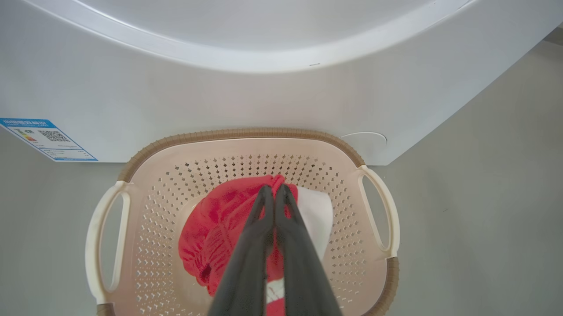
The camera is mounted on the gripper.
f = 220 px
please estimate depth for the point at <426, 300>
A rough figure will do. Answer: About 0.33 meters from the camera.
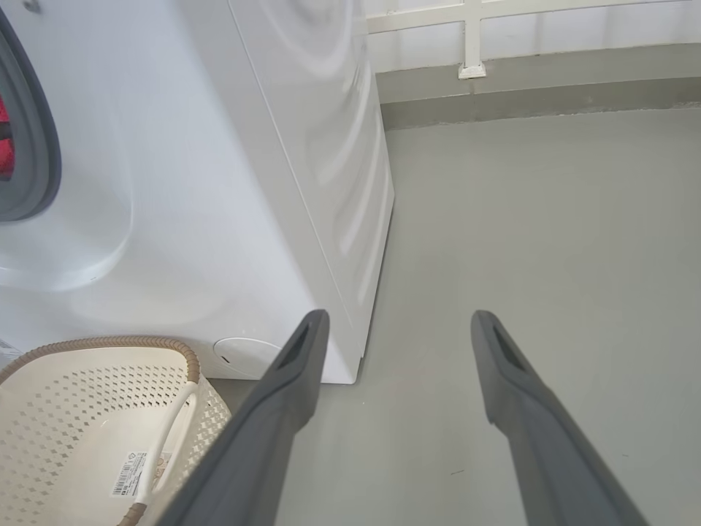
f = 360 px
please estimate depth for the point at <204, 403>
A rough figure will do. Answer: About 0.39 meters from the camera.
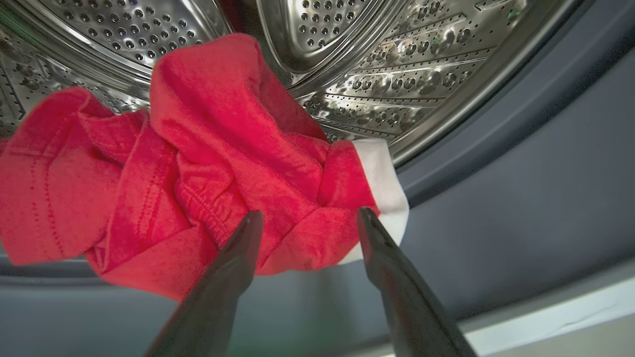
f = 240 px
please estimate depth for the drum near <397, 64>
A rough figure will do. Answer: About 0.28 meters from the camera.
